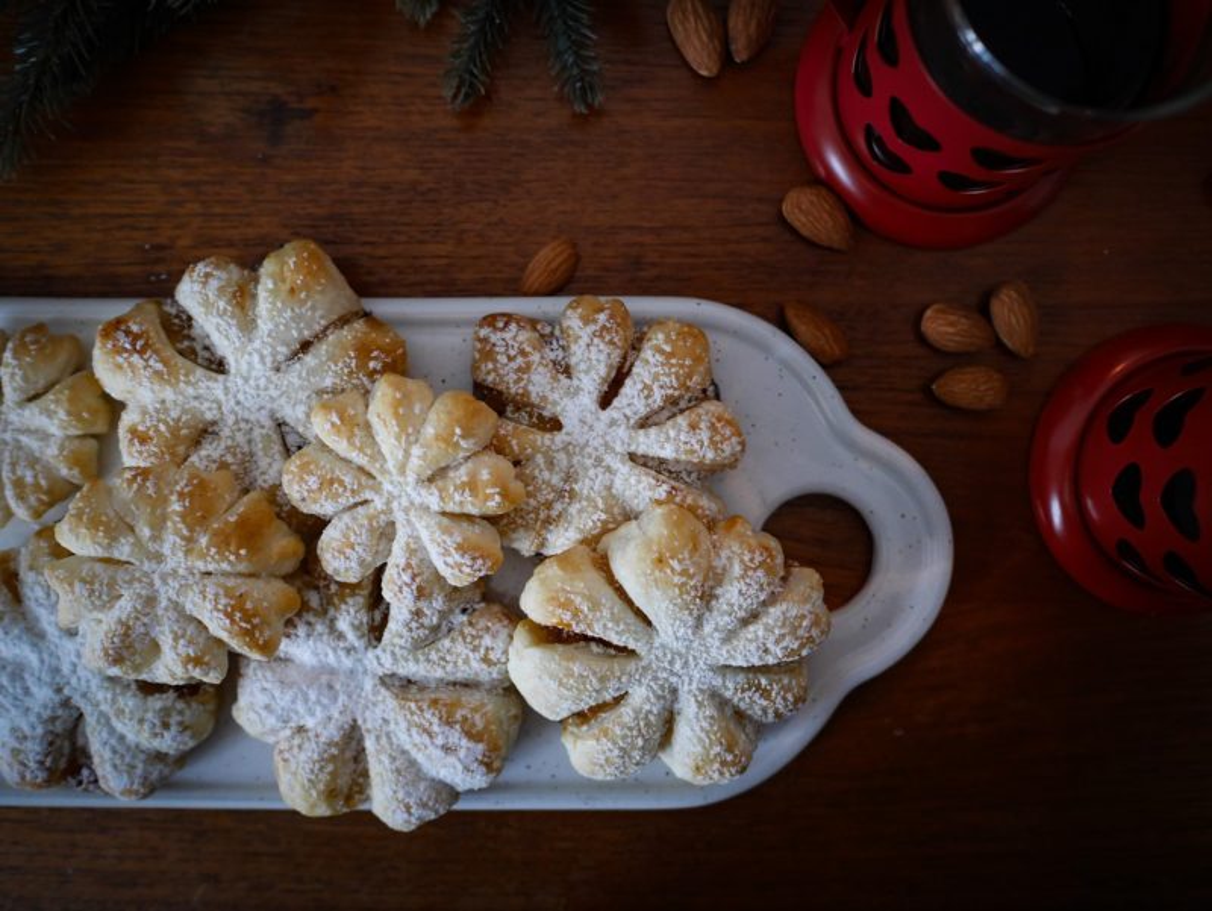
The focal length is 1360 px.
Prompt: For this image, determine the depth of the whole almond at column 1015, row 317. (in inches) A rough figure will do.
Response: 16

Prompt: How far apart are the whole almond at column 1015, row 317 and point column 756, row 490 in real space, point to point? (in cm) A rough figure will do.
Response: 9

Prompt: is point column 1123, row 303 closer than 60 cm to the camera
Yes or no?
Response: Yes

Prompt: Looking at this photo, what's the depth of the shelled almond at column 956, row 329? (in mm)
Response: 394

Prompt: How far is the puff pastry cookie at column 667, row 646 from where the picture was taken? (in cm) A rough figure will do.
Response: 36

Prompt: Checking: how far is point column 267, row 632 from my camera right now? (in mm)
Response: 352

